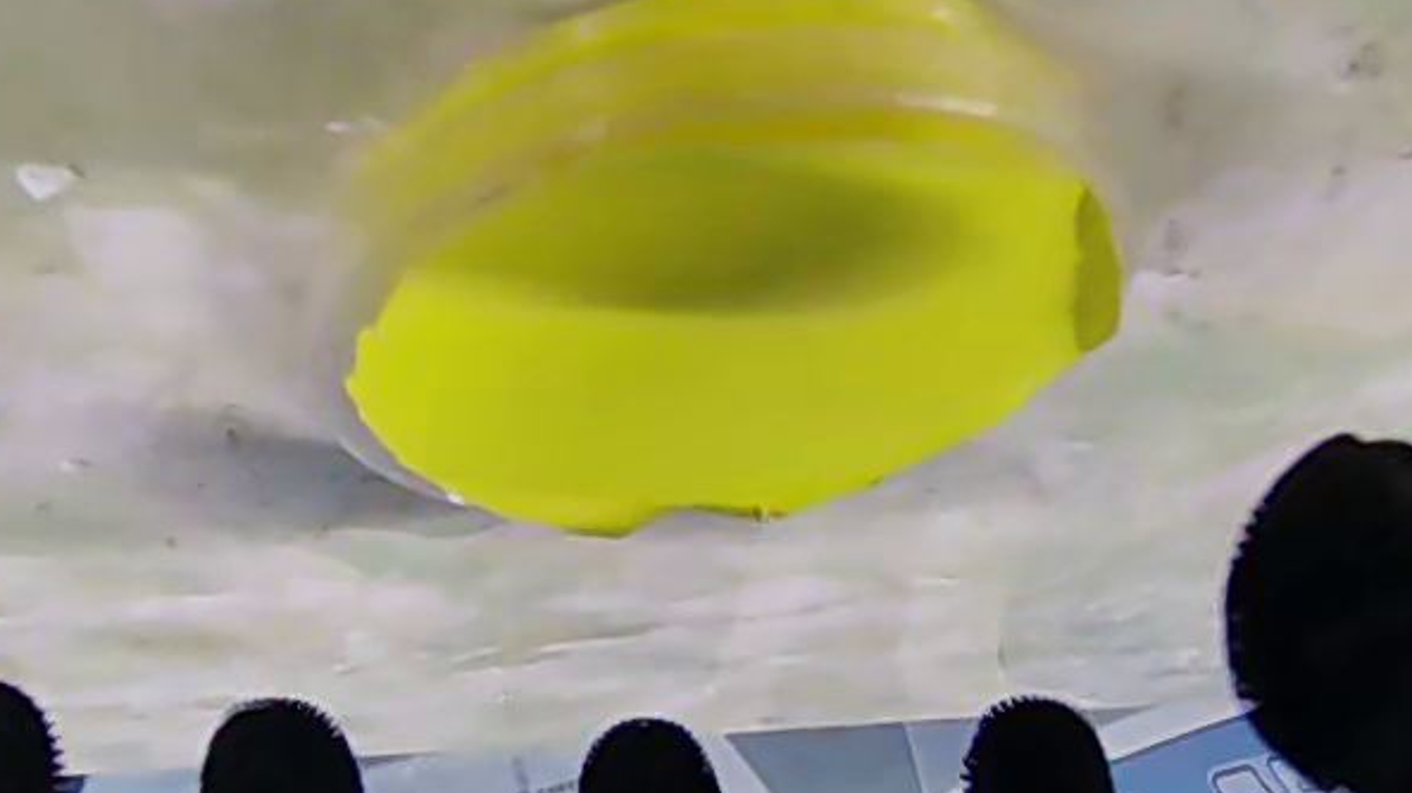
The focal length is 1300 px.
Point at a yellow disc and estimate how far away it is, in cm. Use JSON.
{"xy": [734, 217], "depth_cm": 12.0}
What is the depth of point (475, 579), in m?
0.24
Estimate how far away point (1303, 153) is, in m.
0.15
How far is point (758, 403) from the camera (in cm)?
15.0
